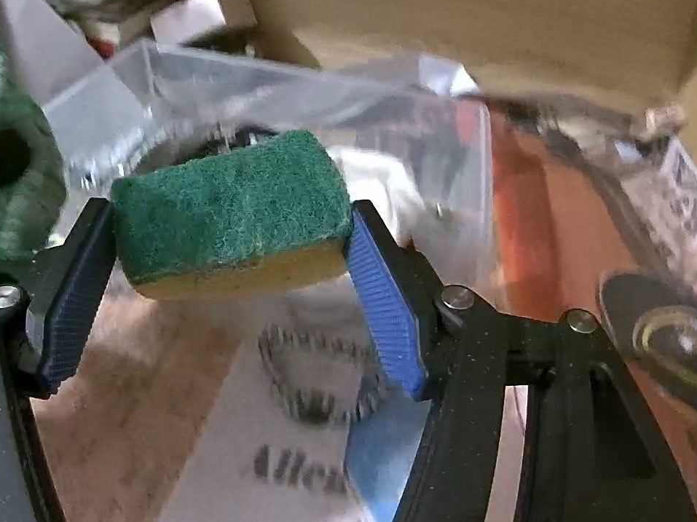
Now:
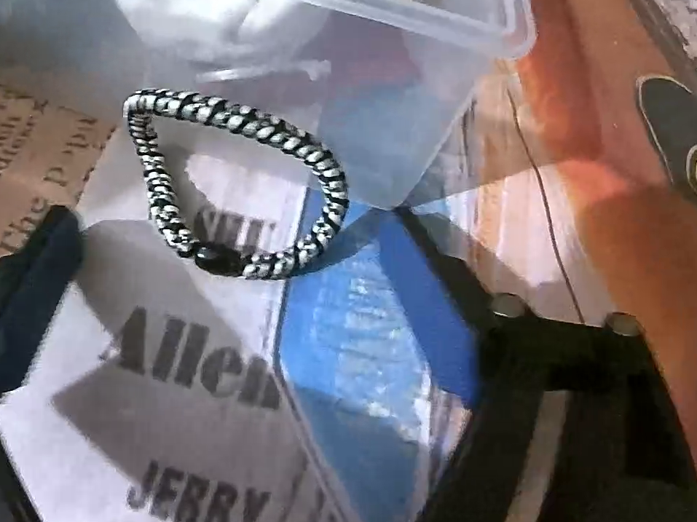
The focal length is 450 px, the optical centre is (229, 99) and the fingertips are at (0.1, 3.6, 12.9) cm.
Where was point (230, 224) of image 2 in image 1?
[318, 394]
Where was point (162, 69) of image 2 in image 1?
[276, 314]
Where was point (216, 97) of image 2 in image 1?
[314, 334]
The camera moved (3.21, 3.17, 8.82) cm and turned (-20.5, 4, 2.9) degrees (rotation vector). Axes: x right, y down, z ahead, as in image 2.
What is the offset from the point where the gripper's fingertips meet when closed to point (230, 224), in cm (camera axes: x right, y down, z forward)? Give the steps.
In image 1: (318, 394)
Lens distortion: too large to triangulate
Depth ≈ 12.2 cm
Right of the camera = (x − centre x) × depth / focal length = (230 − 229) × 12.2 / 450 = 0.0 cm
Down from the camera = (y − centre y) × depth / focal length = (224 − 99) × 12.2 / 450 = 3.4 cm
Offset = (right, down, depth) − fingertips = (0.0, 3.4, 12.2) − (0.1, 3.6, 12.9) = (-0.1, -0.2, -0.7) cm
Between the fingers? yes
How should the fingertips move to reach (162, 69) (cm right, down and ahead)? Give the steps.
In image 1: (276, 314)
Lens distortion: too large to triangulate
Depth ≈ 11.0 cm
Right of the camera = (x − centre x) × depth / focal length = (162 − 229) × 11.0 / 450 = -1.6 cm
Down from the camera = (y − centre y) × depth / focal length = (69 − 99) × 11.0 / 450 = -0.7 cm
Offset = (right, down, depth) − fingertips = (-1.6, -0.7, 11.0) − (0.1, 3.6, 12.9) = (-1.7, -4.3, -1.9) cm
Between the fingers? no
